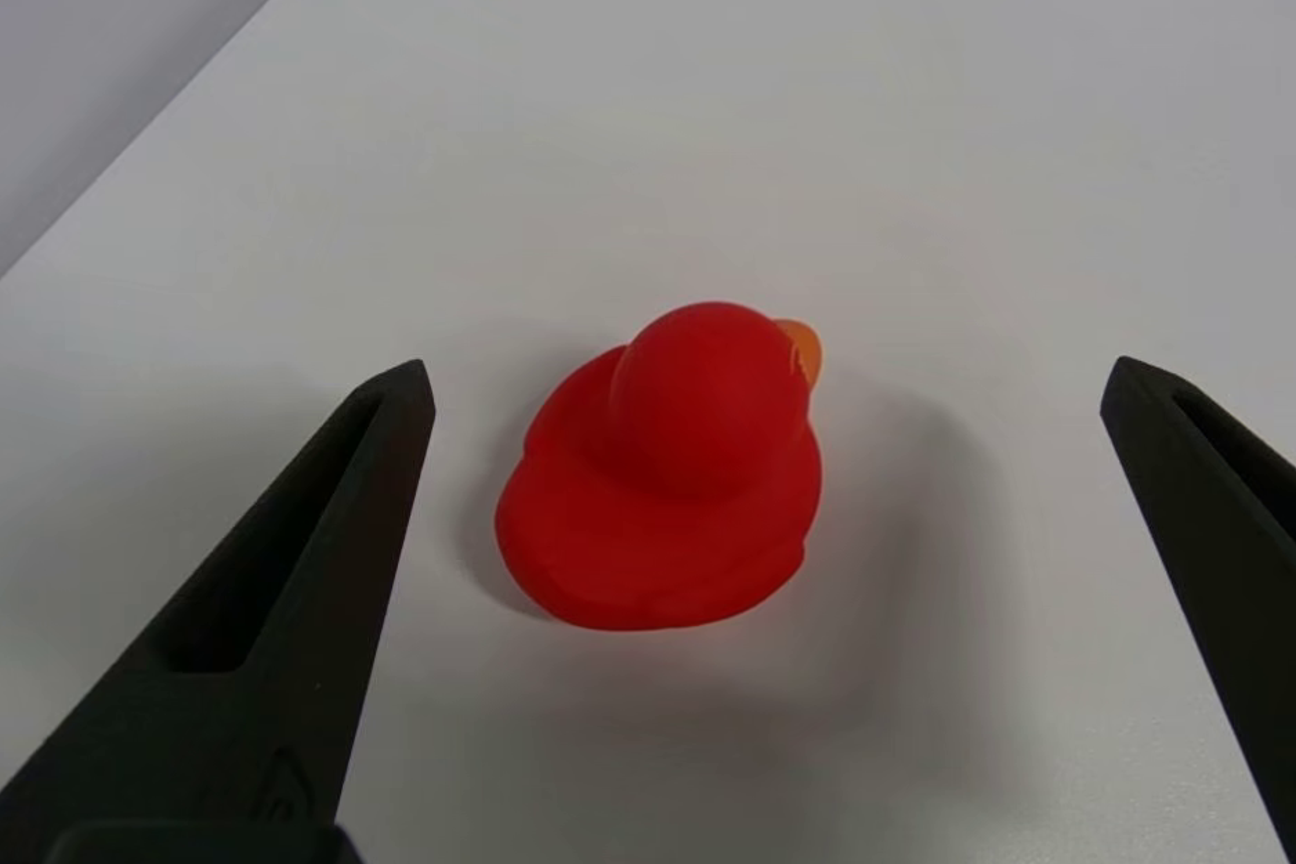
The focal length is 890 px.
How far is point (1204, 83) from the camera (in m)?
0.182
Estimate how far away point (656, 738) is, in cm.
13.6
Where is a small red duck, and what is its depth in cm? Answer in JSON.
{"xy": [659, 501], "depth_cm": 12.8}
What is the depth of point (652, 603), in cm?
12.7
